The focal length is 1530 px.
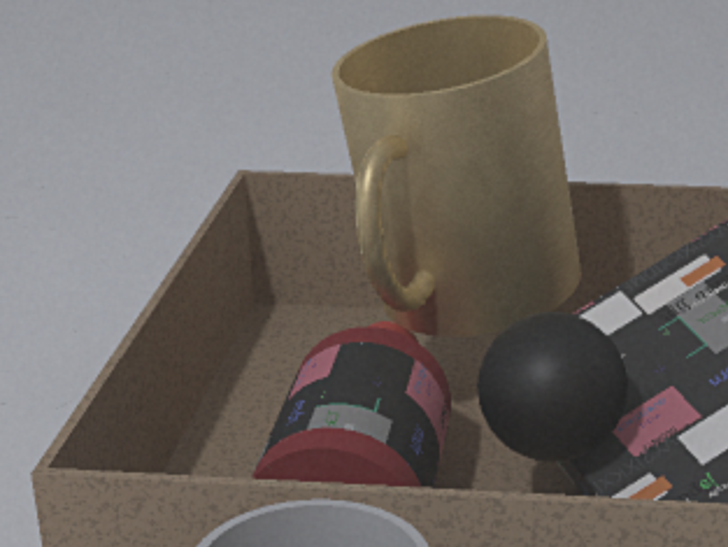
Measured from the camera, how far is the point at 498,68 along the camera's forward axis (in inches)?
26.86

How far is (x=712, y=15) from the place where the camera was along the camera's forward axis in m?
1.35

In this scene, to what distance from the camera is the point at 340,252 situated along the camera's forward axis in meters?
0.80

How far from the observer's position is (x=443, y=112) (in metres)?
0.61

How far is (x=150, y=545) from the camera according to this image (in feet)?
1.72
